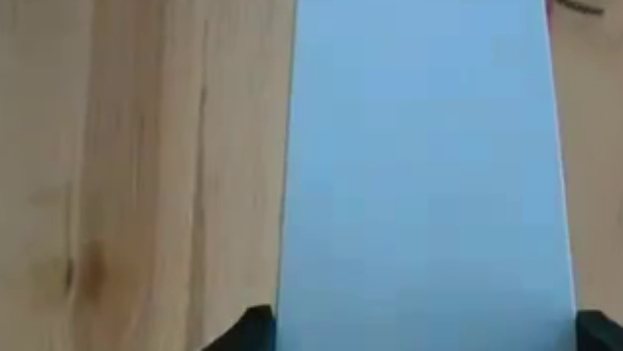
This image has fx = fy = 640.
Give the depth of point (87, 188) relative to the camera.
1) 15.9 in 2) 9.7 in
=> 2)
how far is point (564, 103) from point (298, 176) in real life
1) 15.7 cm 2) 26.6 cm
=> 1)
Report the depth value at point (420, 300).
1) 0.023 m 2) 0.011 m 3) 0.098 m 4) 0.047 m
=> 3)
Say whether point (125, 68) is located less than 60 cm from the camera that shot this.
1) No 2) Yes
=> 2)
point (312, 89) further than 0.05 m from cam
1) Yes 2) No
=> 1)
